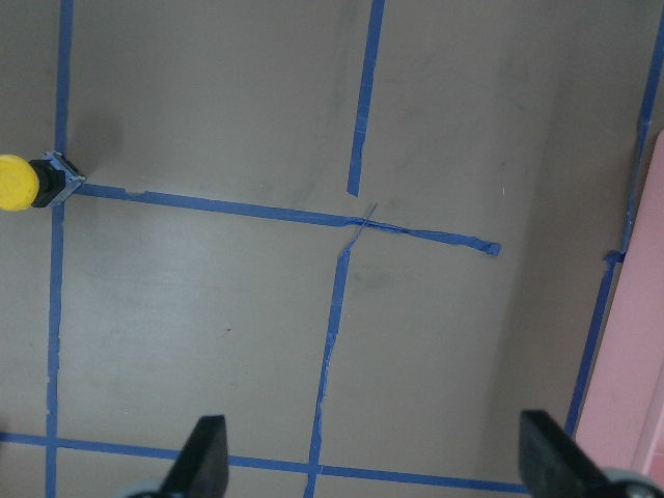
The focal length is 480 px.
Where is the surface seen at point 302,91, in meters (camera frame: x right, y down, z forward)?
(-0.025, -0.129, 0.392)

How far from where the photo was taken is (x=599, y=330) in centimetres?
43.7

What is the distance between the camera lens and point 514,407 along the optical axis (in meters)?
0.449

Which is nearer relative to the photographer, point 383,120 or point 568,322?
point 383,120

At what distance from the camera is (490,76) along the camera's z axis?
0.393 metres

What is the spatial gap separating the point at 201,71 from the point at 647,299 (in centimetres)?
40.1

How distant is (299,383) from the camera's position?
43.9 cm

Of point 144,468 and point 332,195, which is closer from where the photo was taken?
point 332,195

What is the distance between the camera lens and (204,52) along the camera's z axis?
0.384 m

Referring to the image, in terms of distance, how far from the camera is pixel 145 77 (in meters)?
0.386

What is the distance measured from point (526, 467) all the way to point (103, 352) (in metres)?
0.390

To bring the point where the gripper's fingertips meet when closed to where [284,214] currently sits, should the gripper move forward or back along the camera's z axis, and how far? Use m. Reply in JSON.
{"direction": "forward", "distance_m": 0.249}

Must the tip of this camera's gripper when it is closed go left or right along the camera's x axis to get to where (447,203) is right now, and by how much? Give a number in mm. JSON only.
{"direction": "right", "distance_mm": 86}

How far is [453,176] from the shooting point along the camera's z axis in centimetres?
40.8

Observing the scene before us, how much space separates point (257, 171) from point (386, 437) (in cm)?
27.0

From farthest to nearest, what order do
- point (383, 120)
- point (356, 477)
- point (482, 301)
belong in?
point (356, 477), point (482, 301), point (383, 120)

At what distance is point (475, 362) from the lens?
440 mm

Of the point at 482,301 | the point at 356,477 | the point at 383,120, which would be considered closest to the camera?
the point at 383,120

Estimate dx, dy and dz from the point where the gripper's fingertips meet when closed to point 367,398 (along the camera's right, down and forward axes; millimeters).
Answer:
(20, 79, 283)

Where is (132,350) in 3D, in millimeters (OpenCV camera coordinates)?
(-179, 89, 428)

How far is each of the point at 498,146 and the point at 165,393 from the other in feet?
1.196

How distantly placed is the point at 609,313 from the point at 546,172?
14.3cm

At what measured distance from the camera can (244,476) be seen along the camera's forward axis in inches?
17.91

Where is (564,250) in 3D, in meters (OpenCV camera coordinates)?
(0.203, 0.000, 0.422)

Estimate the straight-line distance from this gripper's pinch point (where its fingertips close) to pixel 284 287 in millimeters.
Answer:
268

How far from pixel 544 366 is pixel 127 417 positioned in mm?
385

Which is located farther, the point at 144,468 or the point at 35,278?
the point at 144,468
